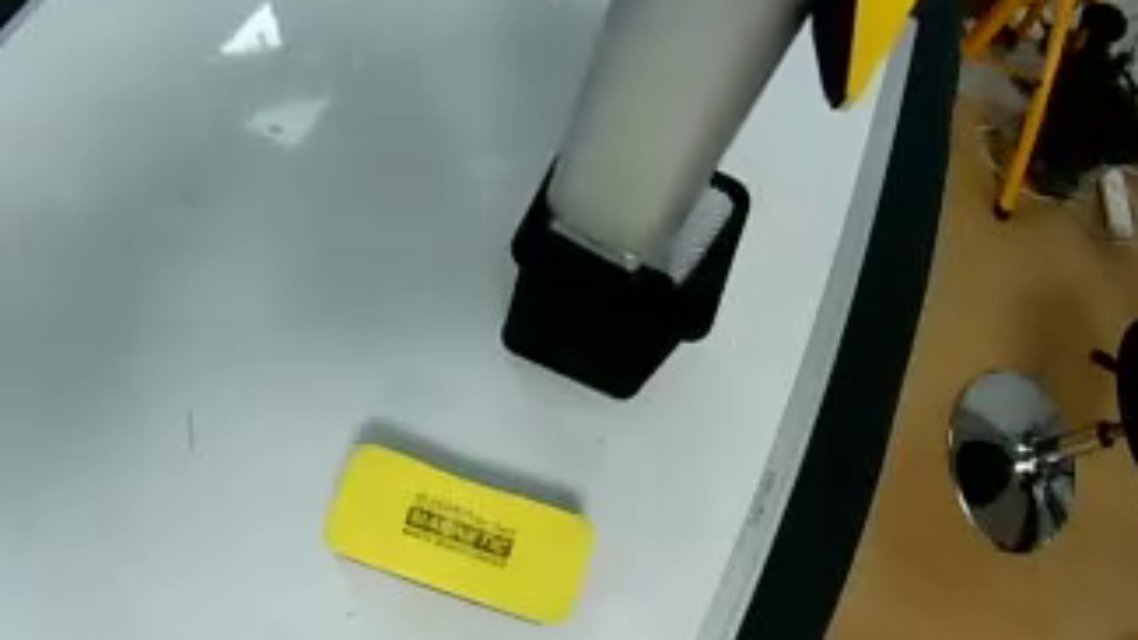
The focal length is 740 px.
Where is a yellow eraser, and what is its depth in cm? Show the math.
Position in the image: (509, 550)
Edge pixels: (337, 492), (578, 576)
Size in pixels = √((578 − 337)² + (576 − 492)²) = 255 px
True size ≈ 10.8 cm
Distance = focal length × true size / size in pixels = 740 × 10.8 / 255 = 31.3 cm
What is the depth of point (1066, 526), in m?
1.303
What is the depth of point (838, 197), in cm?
42.1
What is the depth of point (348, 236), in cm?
36.1
